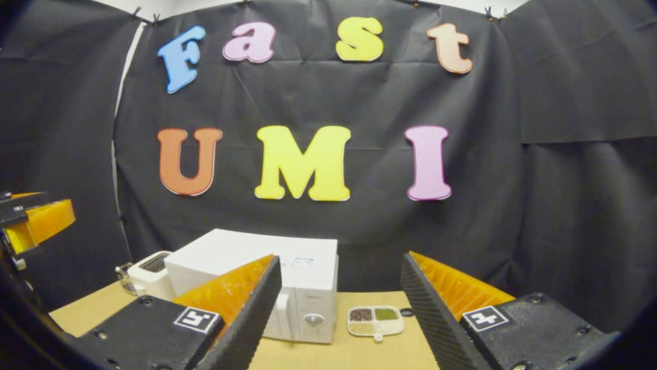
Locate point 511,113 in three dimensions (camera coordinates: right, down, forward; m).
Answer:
(0.797, -0.329, 0.796)

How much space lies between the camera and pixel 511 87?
2.559 feet

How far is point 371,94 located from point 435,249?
737 mm

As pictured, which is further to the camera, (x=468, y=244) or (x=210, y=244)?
(x=468, y=244)

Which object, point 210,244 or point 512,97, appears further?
point 512,97

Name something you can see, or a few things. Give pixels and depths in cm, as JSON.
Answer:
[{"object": "divided food tray", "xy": [375, 322], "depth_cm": 61.0}, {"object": "door handle", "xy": [282, 314], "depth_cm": 44.9}]

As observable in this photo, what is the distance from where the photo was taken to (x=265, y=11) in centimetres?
83.8

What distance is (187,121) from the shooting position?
0.85m

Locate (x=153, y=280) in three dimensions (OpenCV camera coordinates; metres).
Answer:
(-0.443, 0.291, 0.453)

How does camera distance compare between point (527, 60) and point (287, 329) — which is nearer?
point (287, 329)

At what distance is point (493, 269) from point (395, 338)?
659 mm

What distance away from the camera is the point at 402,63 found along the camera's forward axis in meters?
0.83

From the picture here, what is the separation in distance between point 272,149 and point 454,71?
0.83 meters

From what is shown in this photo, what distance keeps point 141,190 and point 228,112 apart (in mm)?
542

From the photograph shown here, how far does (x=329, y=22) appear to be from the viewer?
0.84 metres

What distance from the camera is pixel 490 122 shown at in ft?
2.67

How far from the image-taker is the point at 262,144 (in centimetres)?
90.6

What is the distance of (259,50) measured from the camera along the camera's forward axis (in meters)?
0.85
